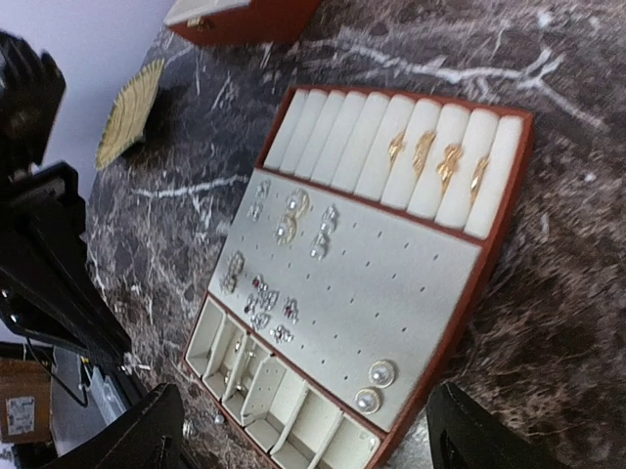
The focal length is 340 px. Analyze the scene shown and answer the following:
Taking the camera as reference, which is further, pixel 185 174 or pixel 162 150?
pixel 162 150

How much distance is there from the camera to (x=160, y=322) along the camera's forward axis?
0.30 meters

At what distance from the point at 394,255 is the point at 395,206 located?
2.3cm

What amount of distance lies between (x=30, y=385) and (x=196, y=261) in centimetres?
75.4

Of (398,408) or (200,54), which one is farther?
(200,54)

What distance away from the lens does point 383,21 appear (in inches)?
8.00

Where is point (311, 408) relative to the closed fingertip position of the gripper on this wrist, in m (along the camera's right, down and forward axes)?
(0.004, 0.047, 0.080)

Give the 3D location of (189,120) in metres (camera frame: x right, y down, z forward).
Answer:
(-0.131, -0.131, 0.353)

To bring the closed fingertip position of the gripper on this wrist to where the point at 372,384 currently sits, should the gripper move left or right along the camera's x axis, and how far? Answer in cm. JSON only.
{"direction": "right", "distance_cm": 2.9}

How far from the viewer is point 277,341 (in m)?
0.17

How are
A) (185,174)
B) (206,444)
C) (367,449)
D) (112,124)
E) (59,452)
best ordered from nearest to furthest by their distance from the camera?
(367,449)
(206,444)
(185,174)
(112,124)
(59,452)

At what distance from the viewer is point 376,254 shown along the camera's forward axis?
0.15 metres

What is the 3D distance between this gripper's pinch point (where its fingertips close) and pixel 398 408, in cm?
5.4

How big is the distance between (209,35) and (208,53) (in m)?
0.04

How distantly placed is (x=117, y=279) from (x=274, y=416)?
313 millimetres

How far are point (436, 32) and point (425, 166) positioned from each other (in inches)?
4.16

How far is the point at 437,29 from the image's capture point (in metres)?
0.17

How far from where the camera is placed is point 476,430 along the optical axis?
0.215 feet

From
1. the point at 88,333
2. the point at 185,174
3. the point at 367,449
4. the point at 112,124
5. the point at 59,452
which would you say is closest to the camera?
the point at 88,333

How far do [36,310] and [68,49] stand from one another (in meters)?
0.68

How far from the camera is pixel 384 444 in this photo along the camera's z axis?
0.12m

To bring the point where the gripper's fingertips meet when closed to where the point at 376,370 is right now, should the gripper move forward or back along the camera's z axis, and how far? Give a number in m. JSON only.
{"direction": "forward", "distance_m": 0.039}

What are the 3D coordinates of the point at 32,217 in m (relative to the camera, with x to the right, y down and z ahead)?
(-0.123, -0.008, 0.118)

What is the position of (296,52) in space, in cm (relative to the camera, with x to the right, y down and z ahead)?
(-0.6, -15.5, 25.6)

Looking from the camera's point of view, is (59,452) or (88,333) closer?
(88,333)

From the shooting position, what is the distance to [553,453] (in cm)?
9.4

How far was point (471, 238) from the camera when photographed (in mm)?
123
